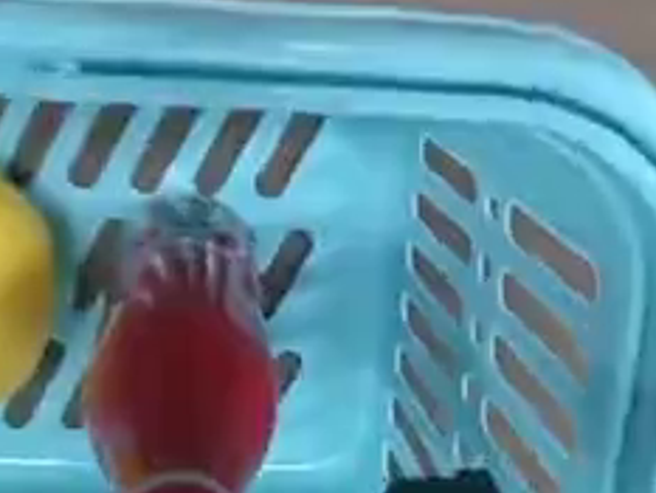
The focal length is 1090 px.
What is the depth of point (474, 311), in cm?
31.7
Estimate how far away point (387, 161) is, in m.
0.384
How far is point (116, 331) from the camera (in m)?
0.293
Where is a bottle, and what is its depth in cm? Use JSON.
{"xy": [181, 384], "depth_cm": 26.3}
